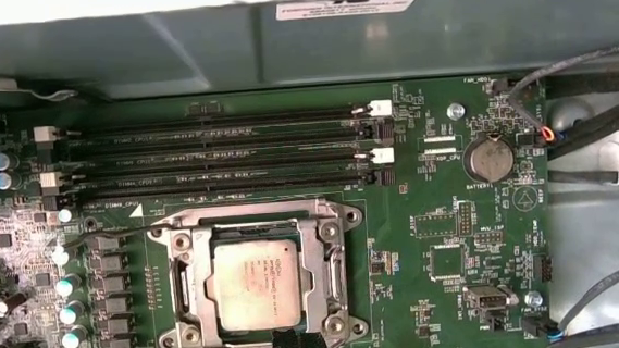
Which of the cpu socket or the coin cell battery near column 486, row 159 has the larger y coordinate if y increases upward in the image?
Answer: The coin cell battery.
If the camera were centred on the coin cell battery near column 486, row 159 and should pan to centre the cpu socket, which pan direction would be an error, left or right?
Answer: Right.
Held up as a printed transparency and seen from its printed side, which side of the coin cell battery near column 486, row 159 would the cpu socket be on, right or left?
Answer: Left.
To keep a napkin apart from the motherboard near column 434, row 287, which side of the photo, left or right, should it be placed on?
Answer: Left.
If the motherboard near column 434, row 287 gets towed away from the middle of the image, which side goes last, right or left?
Answer: Left.
